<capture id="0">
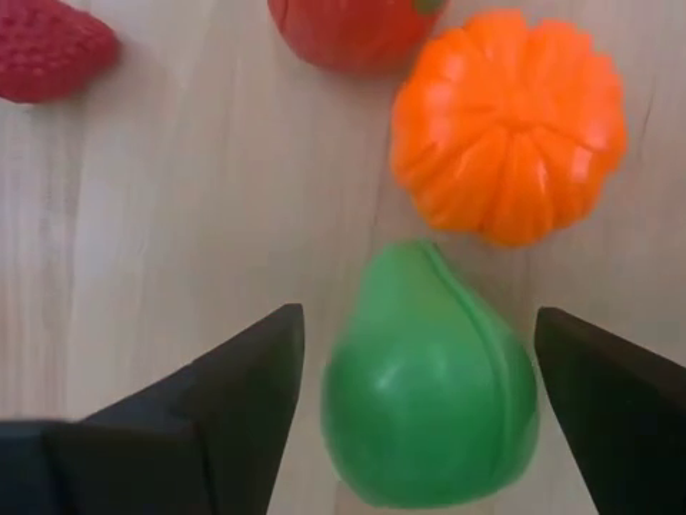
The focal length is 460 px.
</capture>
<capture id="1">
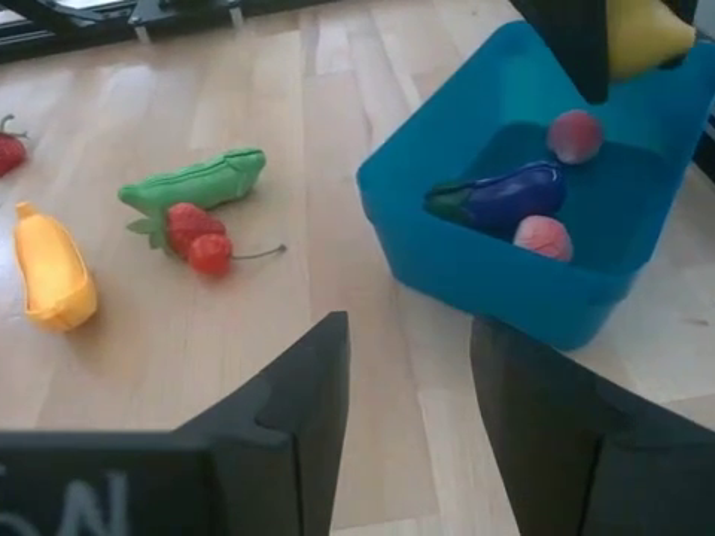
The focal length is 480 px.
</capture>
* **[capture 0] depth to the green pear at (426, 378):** 9.0 centimeters
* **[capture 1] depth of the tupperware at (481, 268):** 21.0 centimeters
